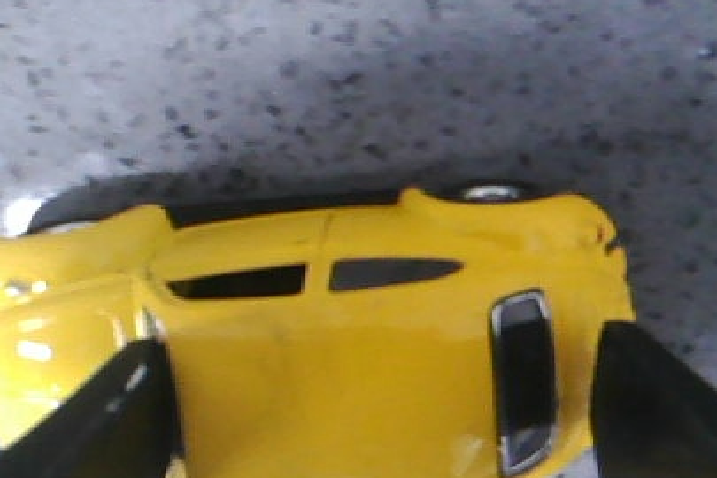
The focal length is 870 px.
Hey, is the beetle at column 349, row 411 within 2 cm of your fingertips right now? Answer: yes
